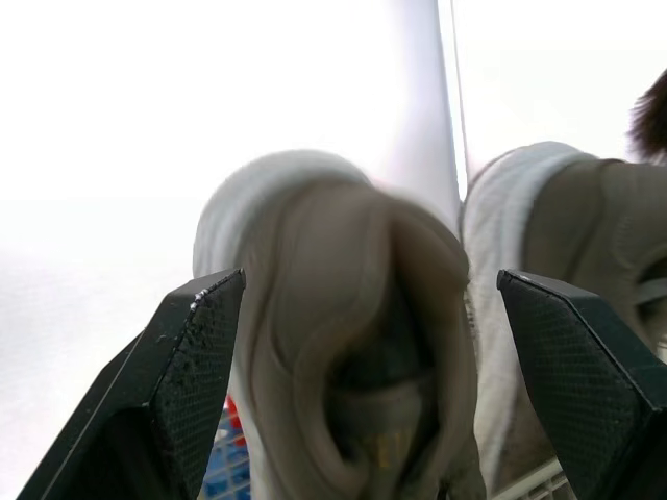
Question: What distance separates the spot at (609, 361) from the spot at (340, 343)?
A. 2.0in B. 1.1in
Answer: A

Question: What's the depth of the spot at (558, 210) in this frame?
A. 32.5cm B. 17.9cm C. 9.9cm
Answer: B

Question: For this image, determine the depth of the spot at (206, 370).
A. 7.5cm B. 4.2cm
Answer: A

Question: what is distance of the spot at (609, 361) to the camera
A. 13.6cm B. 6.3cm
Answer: B

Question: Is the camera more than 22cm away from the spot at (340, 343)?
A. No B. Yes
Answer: A

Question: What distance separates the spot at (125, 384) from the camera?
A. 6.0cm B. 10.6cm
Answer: A

